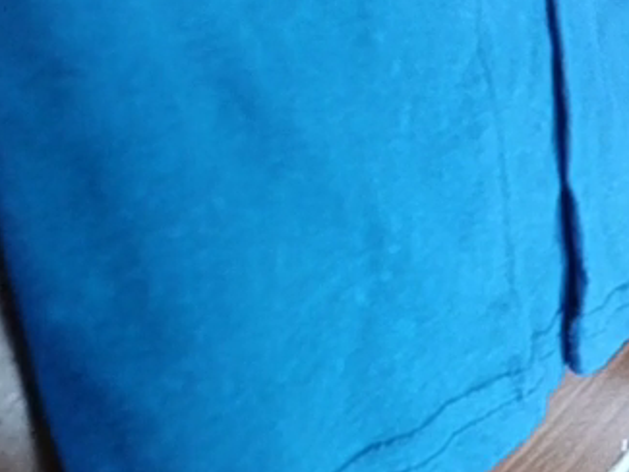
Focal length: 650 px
nearer item, the point at x=562, y=144 vs the point at x=426, y=118: point at x=426, y=118
the point at x=345, y=221 distance from viewpoint (centimetres): 10.8
the point at x=620, y=254 observed depth (centimetres): 19.2
camera-to-point at x=614, y=47 distance (centimetres): 19.0
the point at x=122, y=382 distance from viewpoint (centimetres): 8.0
straight-line distance the point at x=426, y=132 to the point at x=614, y=47 (centimetres): 10.8
range the point at x=562, y=144 to the point at x=620, y=254 (centimetres): 4.8
depth at the point at x=426, y=132 (centimetres): 12.3
